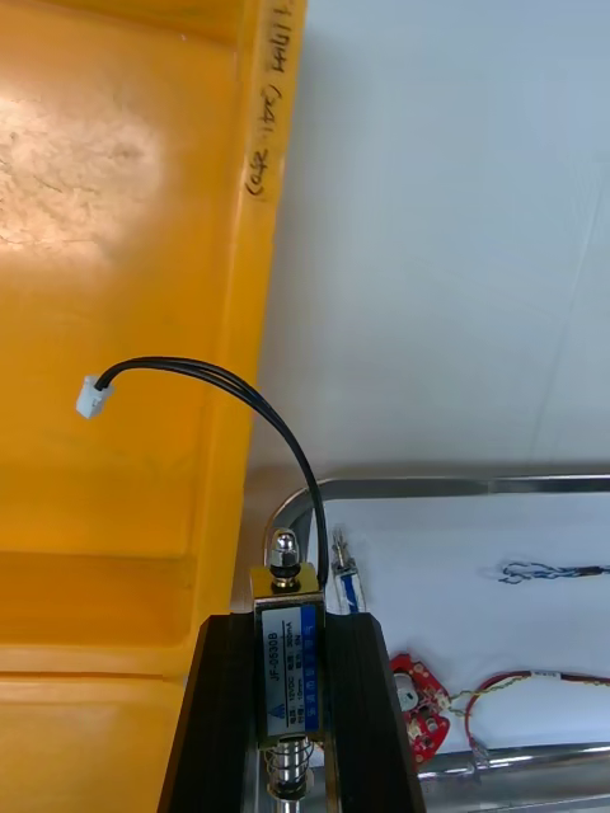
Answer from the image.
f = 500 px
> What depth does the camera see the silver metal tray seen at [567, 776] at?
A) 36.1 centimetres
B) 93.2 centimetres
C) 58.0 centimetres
A
